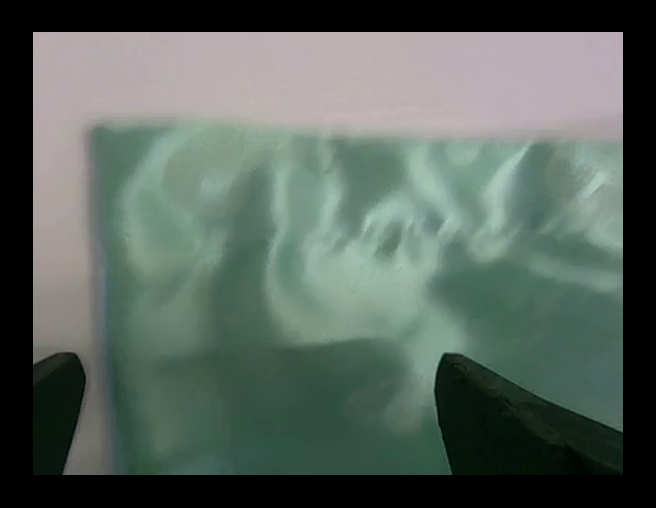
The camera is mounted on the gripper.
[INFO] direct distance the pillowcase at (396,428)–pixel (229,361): 5.4 centimeters
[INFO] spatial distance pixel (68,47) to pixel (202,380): 9.3 centimeters
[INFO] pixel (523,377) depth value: 18.7 centimeters
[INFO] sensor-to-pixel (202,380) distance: 15.5 centimeters
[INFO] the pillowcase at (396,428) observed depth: 17.3 centimeters
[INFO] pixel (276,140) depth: 16.7 centimeters
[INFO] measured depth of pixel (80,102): 15.0 centimeters
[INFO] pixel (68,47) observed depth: 15.0 centimeters
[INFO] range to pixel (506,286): 18.9 centimeters
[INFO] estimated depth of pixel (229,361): 15.8 centimeters
